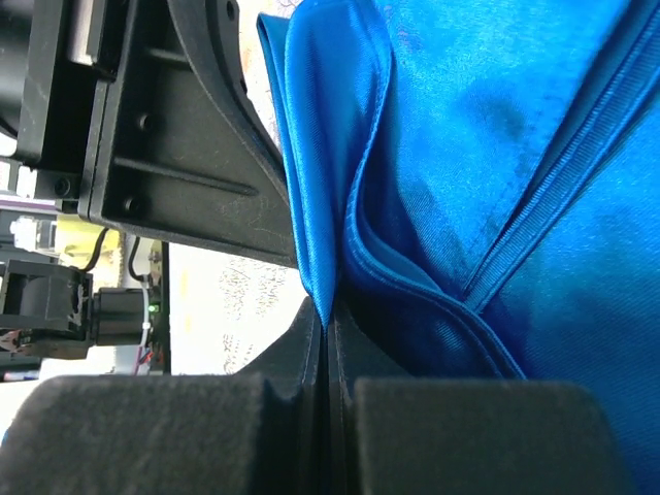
Prompt: What depth does the camera see the point at (260,317) at, in centimeters?
Response: The camera is separated from the point at (260,317) by 22.4 cm.

Prompt: Next: the point at (144,274) or the point at (575,63), which is closer to the camera?
Response: Of the point at (144,274) and the point at (575,63), the one in front from the camera's view is the point at (575,63).

Prompt: i need the depth for the point at (98,32)
(Unit: centimeters)
Response: The photo places the point at (98,32) at a depth of 12.0 cm.

Prompt: The point at (273,36) is how far from the camera, in centimeters?
Response: Along the camera's viewing axis, the point at (273,36) is 14.0 cm out.

Prompt: Depth to the point at (5,175), please. (Unit: centimeters)
Response: The camera depth at the point at (5,175) is 12.2 cm.

Prompt: Determine the distance from the point at (273,36) to the point at (144,274). (Unit: centimeters)
Response: Measured point to point, the point at (273,36) and the point at (144,274) are 44.4 cm apart.

Prompt: distance camera the point at (562,19)
(Unit: centimeters)
Response: The camera depth at the point at (562,19) is 9.0 cm.

